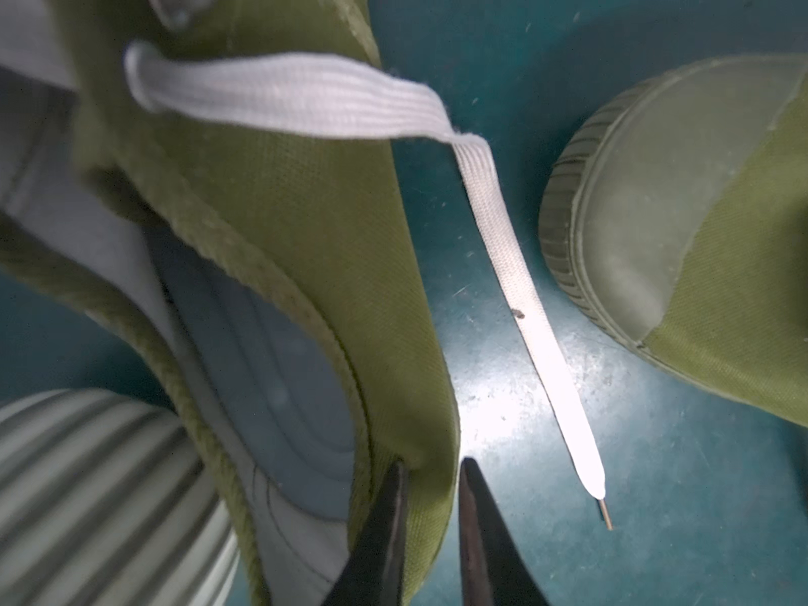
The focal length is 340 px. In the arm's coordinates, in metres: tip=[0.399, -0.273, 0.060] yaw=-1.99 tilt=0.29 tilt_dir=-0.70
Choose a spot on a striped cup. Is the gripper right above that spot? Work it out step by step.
Striped cup: at (73, 498)
Where the gripper would land: (430, 474)
Error right in the picture ~ -0.087 m
Error up in the picture ~ 0.008 m (measured parallel to the ground, though from here the point appears below the landing spot)
Picture right, in the arm's axes = (cos(yaw), sin(yaw)) = (cos(-1.99), sin(-1.99)) = (-0.407, -0.913)
Picture up, in the arm's axes = (-sin(yaw), cos(yaw)) = (0.913, -0.407)
Move = error right * picture right + error up * picture up = -0.087 * (-0.407, -0.913) + 0.008 * (0.913, -0.407) = (0.043, 0.076) m
New position = tip + move = (0.399, -0.273) + (0.043, 0.076) = (0.442, -0.197) m
Length of the move = sqrt(0.043**2 + 0.076**2) = 0.087 m
Lined up (within 0.02 m)? 0.087 >= 0.02, so no
